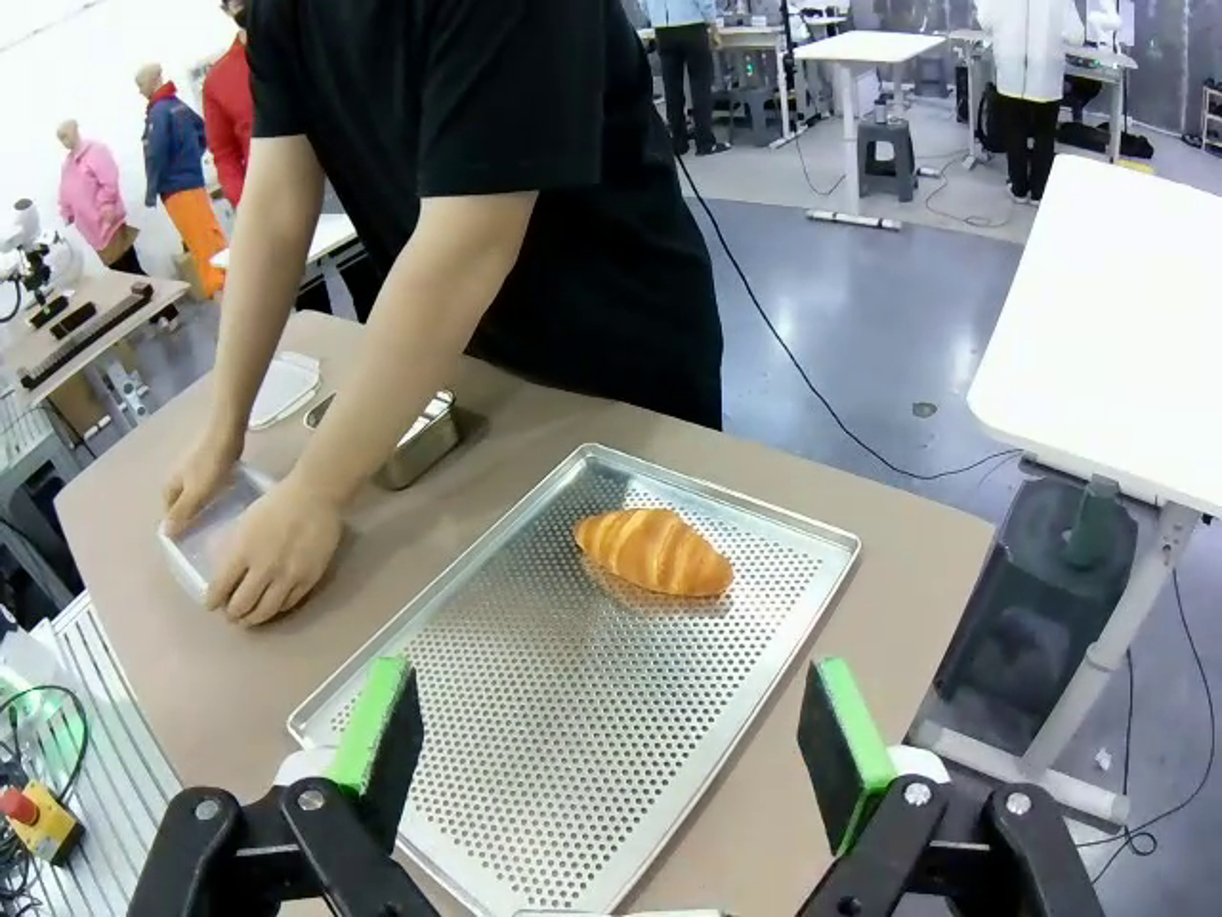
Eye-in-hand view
> I'm about to grab the bread. How wide is it?
2.6 in
> Tell me the distance from the viewpoint to the silver perforated metal tray at pixel (587,702).
19.5 in
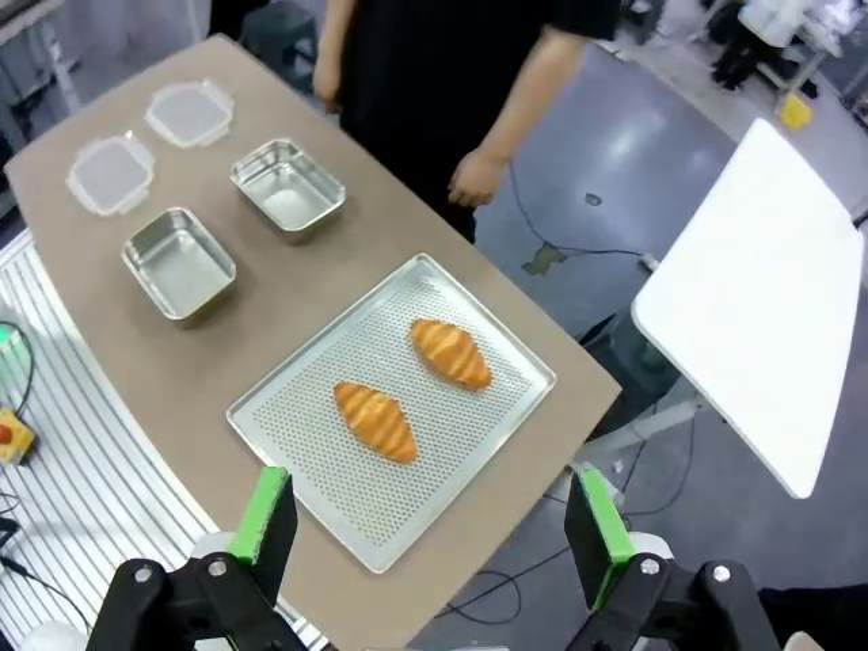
> Tell me the distance from the viewpoint to the perforated tray.
25.2 in
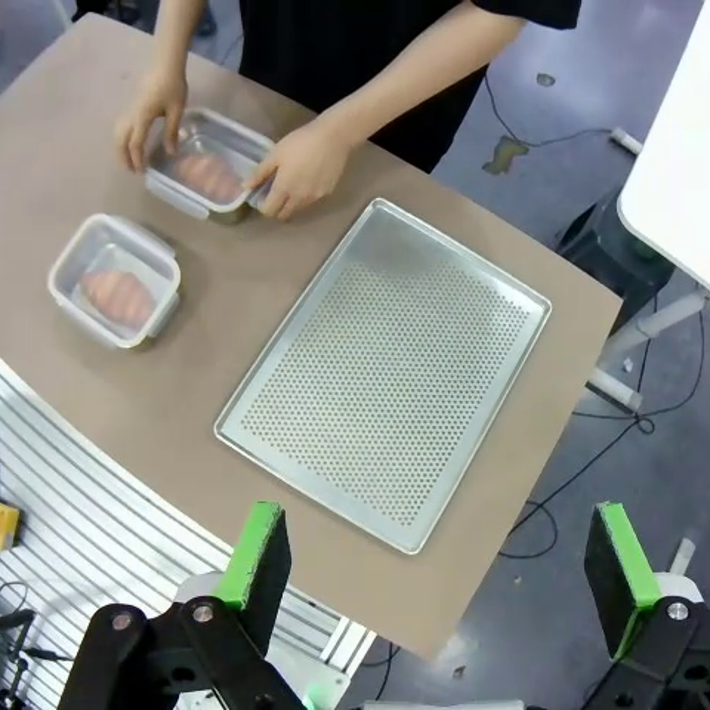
> Tell me the distance from the viewpoint to the silver perforated metal tray.
27.5 in
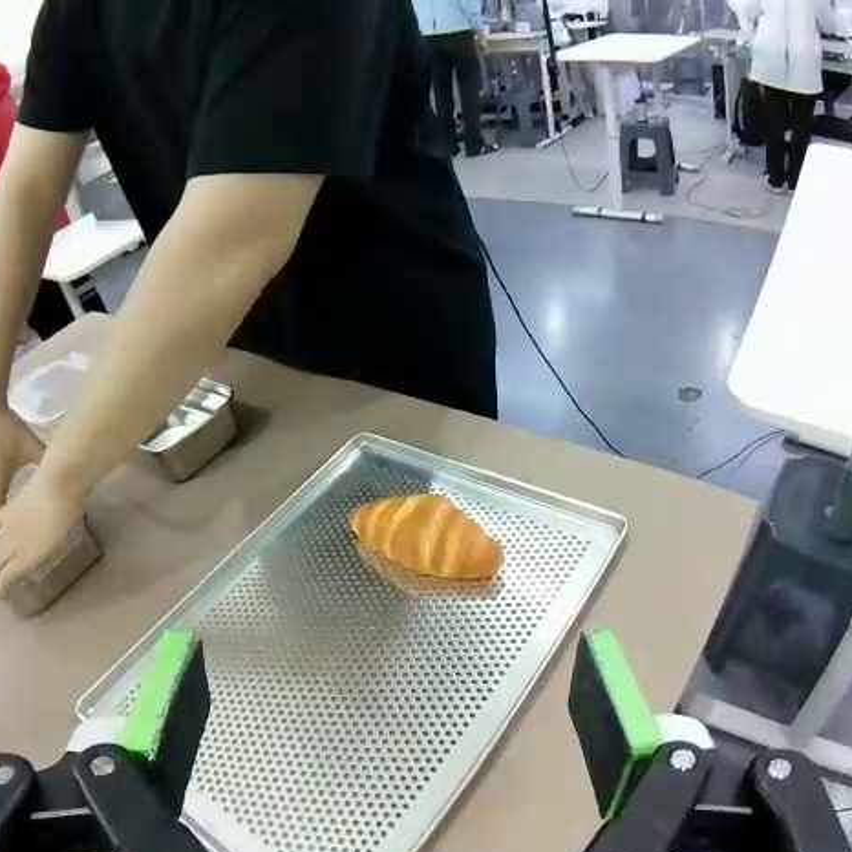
> Tell me the distance from the viewpoint to the silver perforated metal tray at pixel (372,681).
19.1 in
